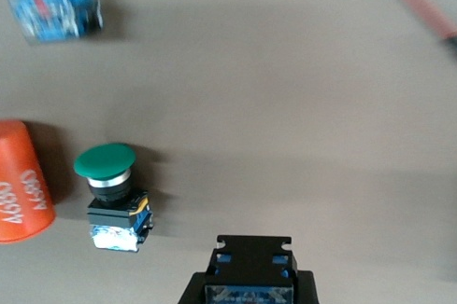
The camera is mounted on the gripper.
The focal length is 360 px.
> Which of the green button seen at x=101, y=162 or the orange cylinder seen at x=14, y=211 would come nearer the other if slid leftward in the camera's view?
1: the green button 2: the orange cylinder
1
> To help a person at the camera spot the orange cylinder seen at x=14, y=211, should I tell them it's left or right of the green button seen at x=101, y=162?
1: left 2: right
1
